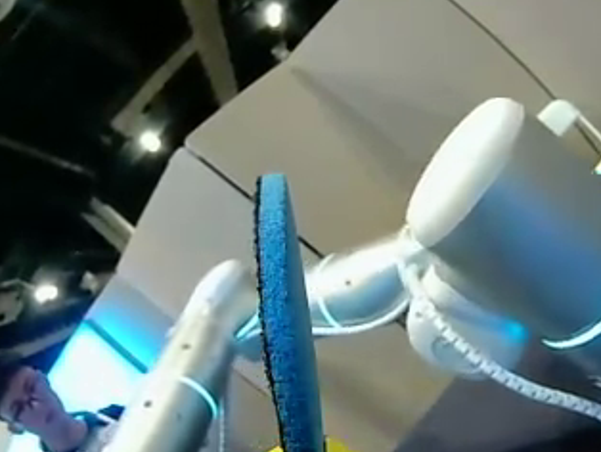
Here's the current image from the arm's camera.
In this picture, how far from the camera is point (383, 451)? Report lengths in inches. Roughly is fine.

73 in.

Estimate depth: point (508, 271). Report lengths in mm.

172 mm.

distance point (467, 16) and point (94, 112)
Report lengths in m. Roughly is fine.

4.58 m.

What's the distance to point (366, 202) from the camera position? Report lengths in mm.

1791 mm.

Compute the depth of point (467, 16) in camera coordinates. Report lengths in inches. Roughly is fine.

68 in.

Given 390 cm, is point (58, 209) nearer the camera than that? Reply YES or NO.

NO.

